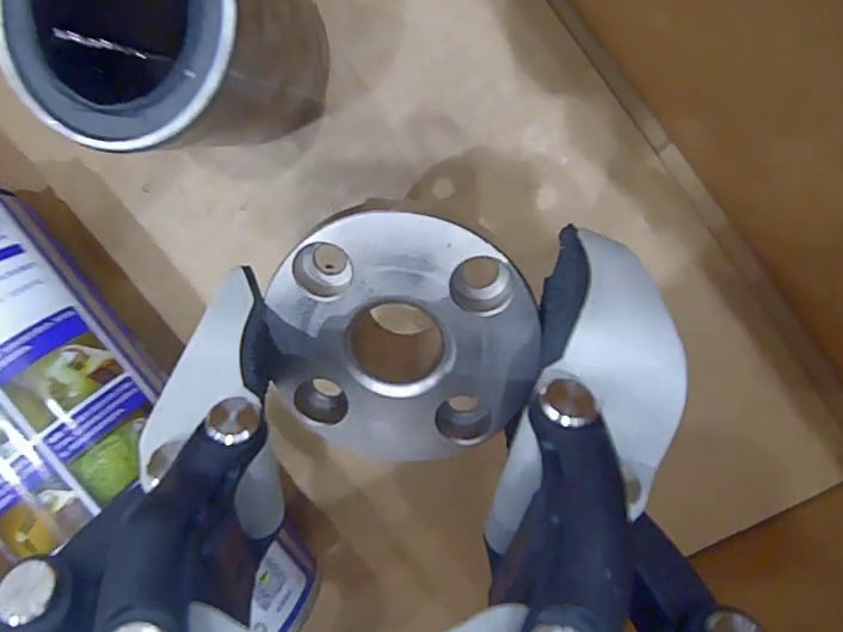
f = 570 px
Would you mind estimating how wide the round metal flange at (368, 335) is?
0.049 m
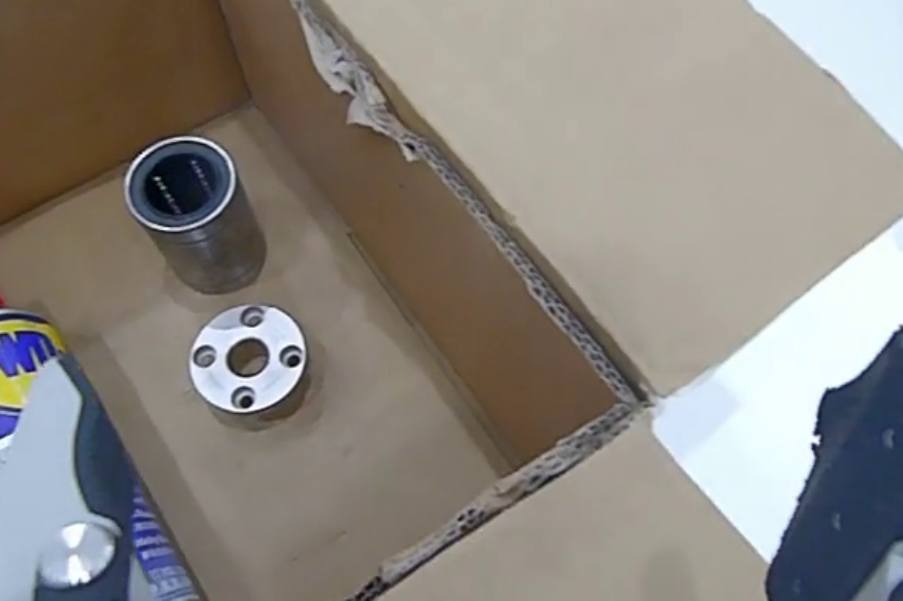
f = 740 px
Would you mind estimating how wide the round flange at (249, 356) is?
0.058 m
